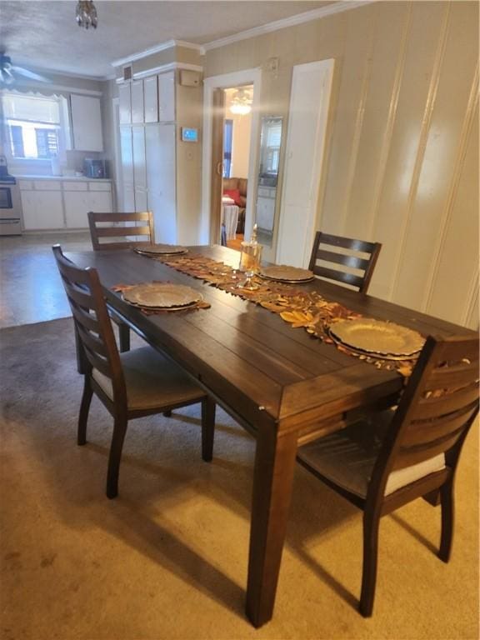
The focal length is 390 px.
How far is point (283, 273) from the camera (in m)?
1.926
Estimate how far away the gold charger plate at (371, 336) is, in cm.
126.0
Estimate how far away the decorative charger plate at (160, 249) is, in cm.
230.3
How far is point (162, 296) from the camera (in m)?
1.516
